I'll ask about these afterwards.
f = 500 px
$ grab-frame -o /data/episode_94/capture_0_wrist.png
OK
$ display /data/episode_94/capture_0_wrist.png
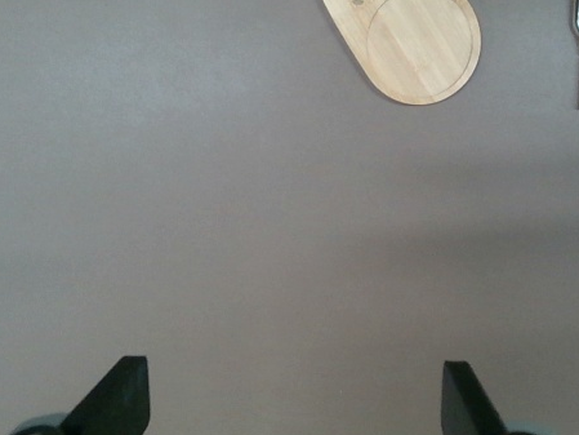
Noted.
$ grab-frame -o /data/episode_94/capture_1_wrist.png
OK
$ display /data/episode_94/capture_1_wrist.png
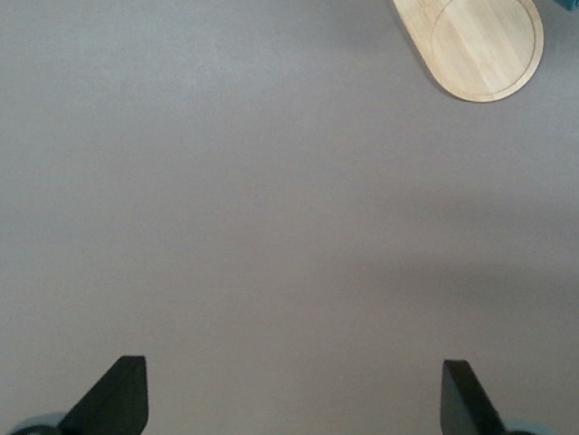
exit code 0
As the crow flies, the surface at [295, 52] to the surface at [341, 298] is 31 centimeters.
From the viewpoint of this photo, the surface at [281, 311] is 65 centimeters away.
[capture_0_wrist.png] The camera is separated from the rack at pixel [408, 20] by 54 centimeters.
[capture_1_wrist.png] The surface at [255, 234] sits 63 centimeters from the camera.
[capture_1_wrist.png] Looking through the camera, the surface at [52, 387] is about 70 centimeters away.
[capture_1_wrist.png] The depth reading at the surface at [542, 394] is 64 centimeters.
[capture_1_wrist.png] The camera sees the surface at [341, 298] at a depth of 64 centimeters.
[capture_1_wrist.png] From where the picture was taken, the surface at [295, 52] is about 59 centimeters away.
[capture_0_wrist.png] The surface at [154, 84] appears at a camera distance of 59 centimeters.
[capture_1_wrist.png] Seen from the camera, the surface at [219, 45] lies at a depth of 59 centimeters.
